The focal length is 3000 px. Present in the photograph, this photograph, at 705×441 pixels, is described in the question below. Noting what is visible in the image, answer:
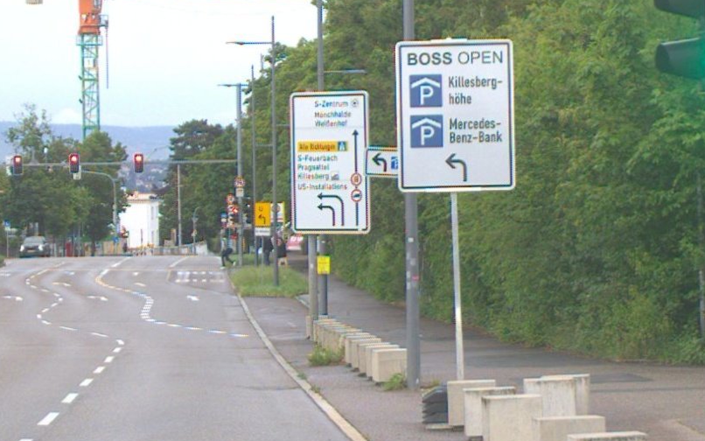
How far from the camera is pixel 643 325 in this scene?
1891 inches

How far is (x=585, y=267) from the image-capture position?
53875 millimetres

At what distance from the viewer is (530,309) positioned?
6119 cm

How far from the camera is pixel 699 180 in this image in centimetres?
4829

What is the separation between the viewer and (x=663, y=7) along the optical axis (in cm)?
4878

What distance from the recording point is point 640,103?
159ft
